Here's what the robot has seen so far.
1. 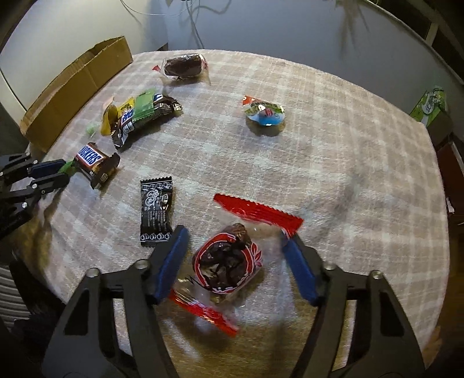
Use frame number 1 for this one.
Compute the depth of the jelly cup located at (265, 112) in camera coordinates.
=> 6.0 inches
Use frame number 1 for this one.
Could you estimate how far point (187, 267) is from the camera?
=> 4.1 inches
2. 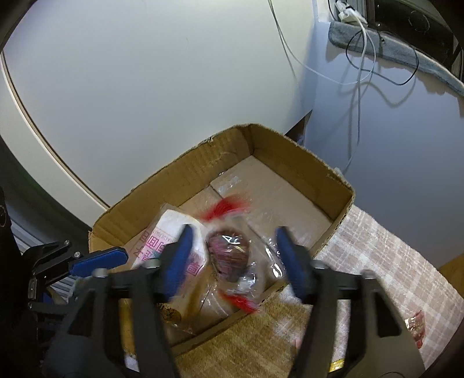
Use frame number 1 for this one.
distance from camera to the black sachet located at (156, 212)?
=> 4.8 inches
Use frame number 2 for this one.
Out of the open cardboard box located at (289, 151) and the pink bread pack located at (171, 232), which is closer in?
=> the pink bread pack
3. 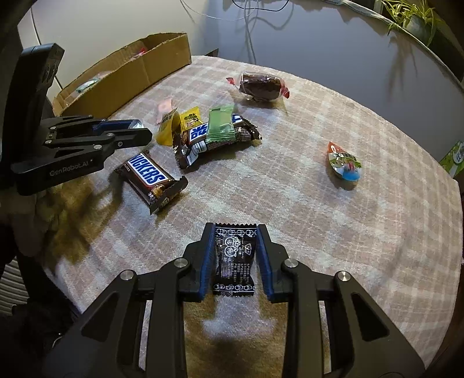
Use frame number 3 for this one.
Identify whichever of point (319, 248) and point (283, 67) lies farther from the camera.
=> point (283, 67)
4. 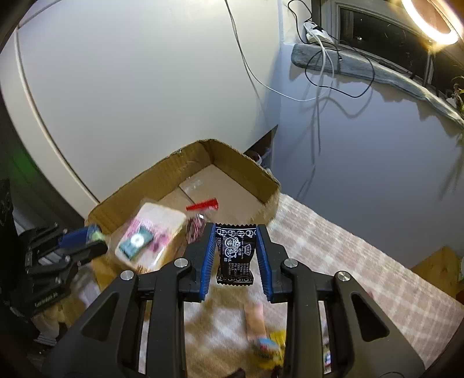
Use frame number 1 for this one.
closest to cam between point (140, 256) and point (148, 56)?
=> point (140, 256)
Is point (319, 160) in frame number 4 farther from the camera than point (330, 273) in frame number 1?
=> yep
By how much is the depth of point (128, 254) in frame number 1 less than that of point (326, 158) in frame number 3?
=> 1.8 inches
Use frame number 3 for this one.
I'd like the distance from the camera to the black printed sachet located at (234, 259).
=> 4.3 inches
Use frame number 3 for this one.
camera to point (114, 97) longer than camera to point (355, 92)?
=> nope
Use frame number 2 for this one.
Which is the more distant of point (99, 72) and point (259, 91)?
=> point (259, 91)
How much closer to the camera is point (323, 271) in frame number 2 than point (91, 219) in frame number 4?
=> 5.6 inches
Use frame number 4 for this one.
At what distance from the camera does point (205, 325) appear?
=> 6.4 inches
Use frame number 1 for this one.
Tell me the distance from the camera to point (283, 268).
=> 4.3 inches
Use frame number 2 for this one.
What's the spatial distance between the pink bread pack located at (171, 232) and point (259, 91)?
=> 12.1 inches
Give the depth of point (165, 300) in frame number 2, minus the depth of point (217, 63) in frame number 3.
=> -8.1 inches
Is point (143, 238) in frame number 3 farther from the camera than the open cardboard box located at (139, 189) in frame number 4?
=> nope
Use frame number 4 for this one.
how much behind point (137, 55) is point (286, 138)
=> 19.3 inches
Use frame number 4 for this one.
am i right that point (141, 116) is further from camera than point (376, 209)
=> nope
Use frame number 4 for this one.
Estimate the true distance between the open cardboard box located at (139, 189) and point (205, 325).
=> 8.8 inches
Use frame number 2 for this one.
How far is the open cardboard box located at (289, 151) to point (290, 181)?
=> 1.8 inches
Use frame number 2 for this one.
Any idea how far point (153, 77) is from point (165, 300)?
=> 8.9 inches
